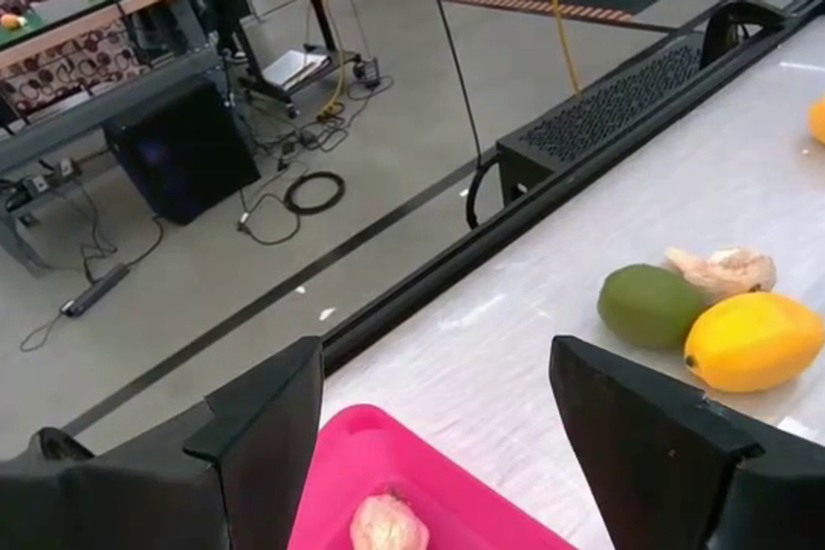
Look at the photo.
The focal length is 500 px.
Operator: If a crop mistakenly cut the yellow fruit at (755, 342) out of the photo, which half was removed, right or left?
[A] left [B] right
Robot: [B]
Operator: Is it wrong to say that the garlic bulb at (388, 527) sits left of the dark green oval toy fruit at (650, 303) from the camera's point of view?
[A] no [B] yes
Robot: [A]
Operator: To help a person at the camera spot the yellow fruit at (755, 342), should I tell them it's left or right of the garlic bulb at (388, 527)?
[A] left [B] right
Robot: [B]
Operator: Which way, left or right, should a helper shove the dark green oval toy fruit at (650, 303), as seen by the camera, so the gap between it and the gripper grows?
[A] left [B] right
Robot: [B]
